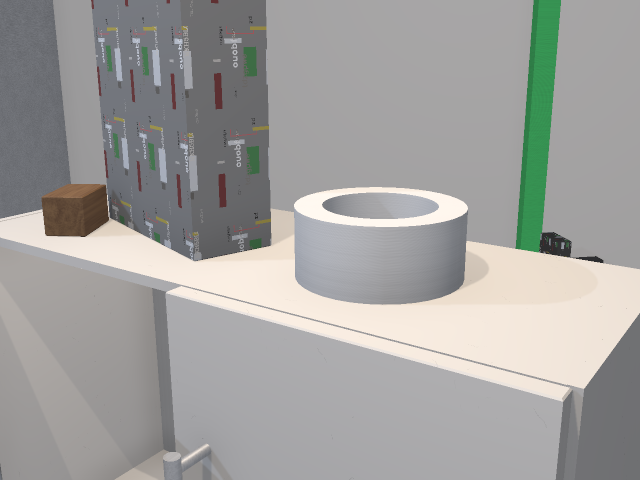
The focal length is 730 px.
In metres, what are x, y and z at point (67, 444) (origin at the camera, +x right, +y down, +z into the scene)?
(-0.252, 0.204, 0.729)

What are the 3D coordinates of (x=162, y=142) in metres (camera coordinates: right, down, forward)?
(-0.114, -0.070, 0.528)

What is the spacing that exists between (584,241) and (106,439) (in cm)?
313.2

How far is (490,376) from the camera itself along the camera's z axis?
345 mm

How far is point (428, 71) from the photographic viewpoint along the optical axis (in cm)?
349.8

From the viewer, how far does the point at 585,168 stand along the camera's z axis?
342.5cm

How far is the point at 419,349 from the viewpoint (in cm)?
37.5

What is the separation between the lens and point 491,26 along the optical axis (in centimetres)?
336.9

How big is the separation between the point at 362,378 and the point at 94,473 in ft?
1.606

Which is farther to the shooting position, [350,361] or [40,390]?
[40,390]

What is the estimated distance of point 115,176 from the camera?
61.4 centimetres

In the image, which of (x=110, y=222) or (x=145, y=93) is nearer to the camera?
(x=145, y=93)

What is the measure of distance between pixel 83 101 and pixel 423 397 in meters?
3.998

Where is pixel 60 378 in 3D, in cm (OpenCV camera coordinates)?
(-25.2, 13.4, 71.0)

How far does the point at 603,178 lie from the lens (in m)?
3.416

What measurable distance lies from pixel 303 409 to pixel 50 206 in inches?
11.36

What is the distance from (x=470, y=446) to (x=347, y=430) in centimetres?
7.3

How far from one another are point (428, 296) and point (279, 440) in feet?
0.404

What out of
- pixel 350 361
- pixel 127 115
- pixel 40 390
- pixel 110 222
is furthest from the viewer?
pixel 40 390

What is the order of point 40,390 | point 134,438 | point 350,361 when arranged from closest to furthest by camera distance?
point 350,361 < point 40,390 < point 134,438

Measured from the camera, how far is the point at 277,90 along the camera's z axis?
3.721m

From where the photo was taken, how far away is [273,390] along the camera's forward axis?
425 mm
